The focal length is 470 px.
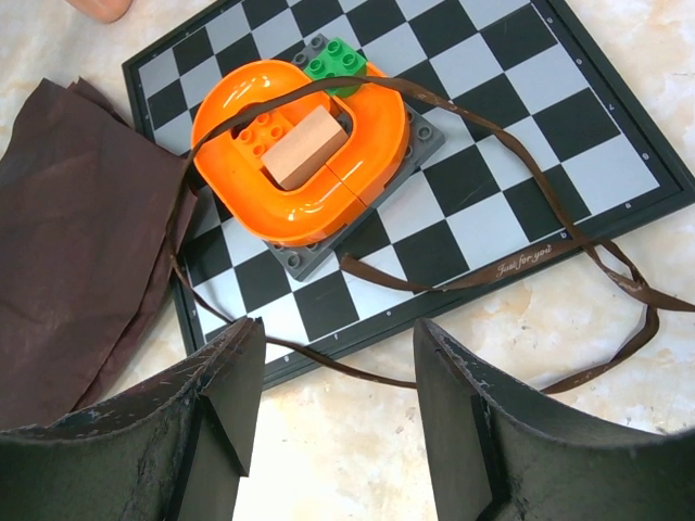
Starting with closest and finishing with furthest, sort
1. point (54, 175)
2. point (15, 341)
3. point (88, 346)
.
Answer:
point (88, 346) < point (15, 341) < point (54, 175)

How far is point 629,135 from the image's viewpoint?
25.7 centimetres

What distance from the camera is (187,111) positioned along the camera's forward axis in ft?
1.227

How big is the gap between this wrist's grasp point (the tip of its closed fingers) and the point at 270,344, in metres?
0.161

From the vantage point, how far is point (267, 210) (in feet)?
0.969

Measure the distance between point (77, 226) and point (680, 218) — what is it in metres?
0.444

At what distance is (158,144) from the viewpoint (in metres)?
0.349

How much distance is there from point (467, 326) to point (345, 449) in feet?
0.349

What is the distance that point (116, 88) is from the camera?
0.441 metres

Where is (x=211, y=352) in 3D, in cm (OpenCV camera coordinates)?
(-3.2, 2.1, 11.0)

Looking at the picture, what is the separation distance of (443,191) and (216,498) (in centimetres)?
22.7

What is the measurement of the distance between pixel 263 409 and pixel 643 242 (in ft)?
0.829

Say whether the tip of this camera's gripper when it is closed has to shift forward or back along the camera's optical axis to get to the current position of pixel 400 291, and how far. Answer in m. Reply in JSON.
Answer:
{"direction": "forward", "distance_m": 0.131}

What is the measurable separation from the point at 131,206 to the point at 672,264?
0.367 meters

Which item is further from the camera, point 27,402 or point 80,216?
point 80,216

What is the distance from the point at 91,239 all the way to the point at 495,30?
349 millimetres

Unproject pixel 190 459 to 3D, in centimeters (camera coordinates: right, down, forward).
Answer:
(-2.6, 3.4, 7.8)

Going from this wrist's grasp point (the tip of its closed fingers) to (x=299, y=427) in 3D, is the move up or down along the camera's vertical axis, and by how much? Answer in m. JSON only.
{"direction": "down", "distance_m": 0.086}

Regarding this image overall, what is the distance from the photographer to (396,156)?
27.3 centimetres

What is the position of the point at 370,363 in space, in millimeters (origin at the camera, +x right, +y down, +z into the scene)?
(15, 64, 293)

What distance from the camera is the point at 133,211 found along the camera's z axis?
1.199 ft

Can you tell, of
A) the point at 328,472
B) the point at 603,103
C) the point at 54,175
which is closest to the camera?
the point at 603,103

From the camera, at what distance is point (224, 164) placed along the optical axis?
31.2 centimetres

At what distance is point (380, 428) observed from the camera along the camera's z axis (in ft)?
0.931

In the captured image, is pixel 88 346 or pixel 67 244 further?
pixel 67 244

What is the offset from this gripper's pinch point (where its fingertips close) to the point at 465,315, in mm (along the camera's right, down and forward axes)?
(75, 12, 135)

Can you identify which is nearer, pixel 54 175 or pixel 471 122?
pixel 471 122
